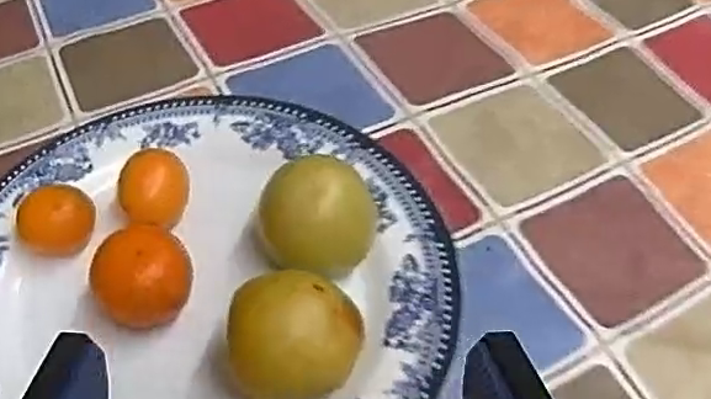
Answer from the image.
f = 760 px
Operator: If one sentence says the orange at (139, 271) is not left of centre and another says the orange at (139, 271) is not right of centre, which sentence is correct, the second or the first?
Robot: the second
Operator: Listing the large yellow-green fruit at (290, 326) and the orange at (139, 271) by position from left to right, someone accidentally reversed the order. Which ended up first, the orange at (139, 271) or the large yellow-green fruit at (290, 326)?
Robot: the large yellow-green fruit
